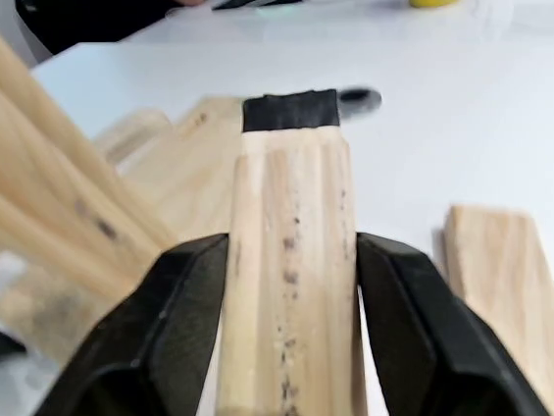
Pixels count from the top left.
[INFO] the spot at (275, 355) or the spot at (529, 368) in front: the spot at (275, 355)
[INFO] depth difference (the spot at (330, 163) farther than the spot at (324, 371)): 3.0 cm
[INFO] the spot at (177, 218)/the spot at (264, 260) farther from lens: the spot at (177, 218)
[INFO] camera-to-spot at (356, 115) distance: 27.5 cm
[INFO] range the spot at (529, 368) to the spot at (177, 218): 19.0 cm
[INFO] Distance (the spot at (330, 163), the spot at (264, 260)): 4.2 cm
